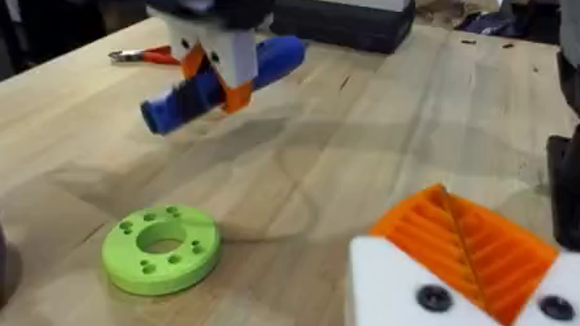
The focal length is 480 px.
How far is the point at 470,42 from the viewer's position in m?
0.847

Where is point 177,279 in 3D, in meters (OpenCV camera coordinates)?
(-0.082, 0.086, 0.353)

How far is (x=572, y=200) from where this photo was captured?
433 mm

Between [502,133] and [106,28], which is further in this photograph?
[106,28]

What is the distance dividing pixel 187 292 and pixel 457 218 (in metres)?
0.265

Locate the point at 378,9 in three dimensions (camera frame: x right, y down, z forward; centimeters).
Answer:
(14.7, -25.4, 78.7)

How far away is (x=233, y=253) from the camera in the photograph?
39.8 cm

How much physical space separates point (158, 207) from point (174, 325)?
112 millimetres

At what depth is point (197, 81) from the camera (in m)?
0.464

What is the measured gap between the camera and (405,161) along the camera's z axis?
20.37 inches

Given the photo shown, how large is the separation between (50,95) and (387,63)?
482mm

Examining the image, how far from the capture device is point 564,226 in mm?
410

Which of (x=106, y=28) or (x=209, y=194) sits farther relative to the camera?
(x=106, y=28)

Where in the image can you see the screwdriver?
(217, 84)

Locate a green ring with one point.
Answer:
[161,249]

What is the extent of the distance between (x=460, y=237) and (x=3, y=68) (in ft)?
11.391

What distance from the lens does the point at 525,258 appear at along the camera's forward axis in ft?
0.419

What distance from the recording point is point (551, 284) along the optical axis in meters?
0.114

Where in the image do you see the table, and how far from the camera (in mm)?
[345, 134], 565 mm

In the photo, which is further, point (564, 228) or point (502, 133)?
point (502, 133)
